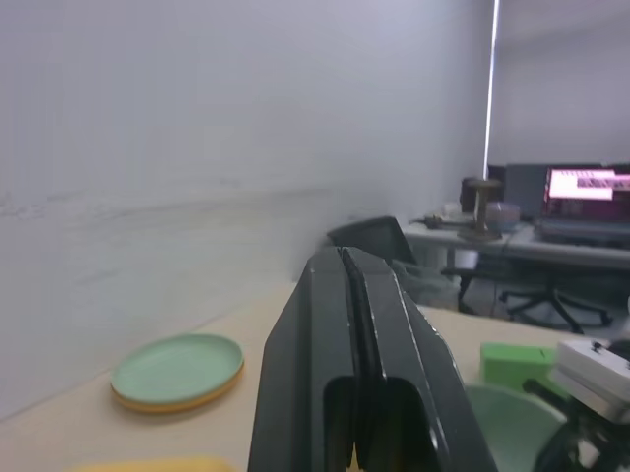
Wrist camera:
The spot at (x=59, y=393) appears at a camera distance of 54.5 cm.
Comparing the spot at (x=300, y=45) with the spot at (x=63, y=209), the object at greater depth is the spot at (x=300, y=45).
distance from the spot at (x=300, y=45) to the spot at (x=59, y=393) is roughly 82.5 cm
